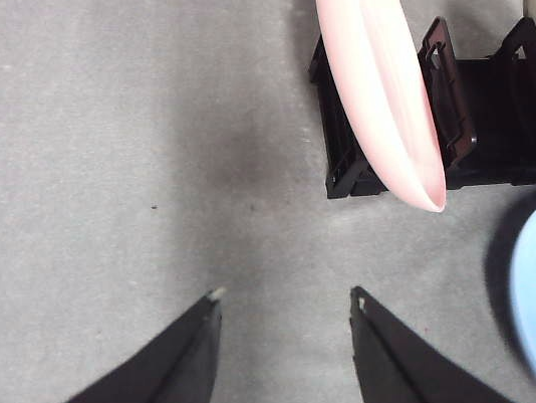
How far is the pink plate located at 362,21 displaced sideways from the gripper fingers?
Probably 1.4 inches right.
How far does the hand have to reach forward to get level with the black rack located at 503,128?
About 10.8 inches, forward only.
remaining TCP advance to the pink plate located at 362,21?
Roughly 5.4 inches.
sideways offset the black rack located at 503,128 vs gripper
Best guess: 7.1 inches right.
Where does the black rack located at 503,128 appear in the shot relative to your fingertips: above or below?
In the shot, the black rack located at 503,128 is above the fingertips.
